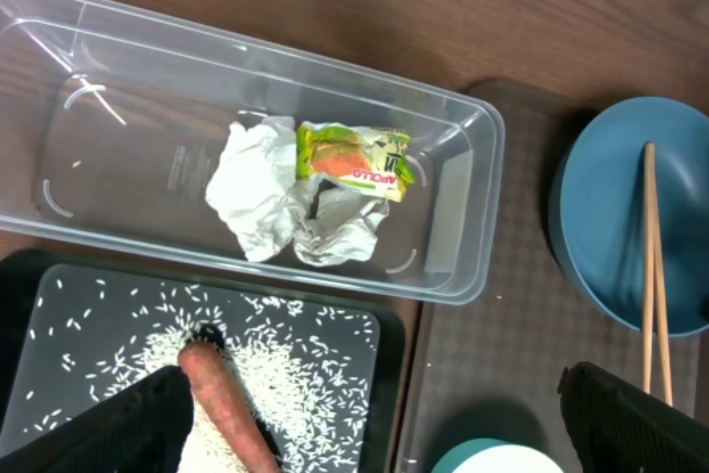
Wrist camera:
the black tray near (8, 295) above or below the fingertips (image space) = Above.
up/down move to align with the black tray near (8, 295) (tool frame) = 3.5 in down.
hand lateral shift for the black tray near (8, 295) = 9.6 in left.
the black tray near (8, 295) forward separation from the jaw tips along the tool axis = 6.6 in.
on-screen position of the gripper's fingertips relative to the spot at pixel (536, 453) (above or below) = Above.
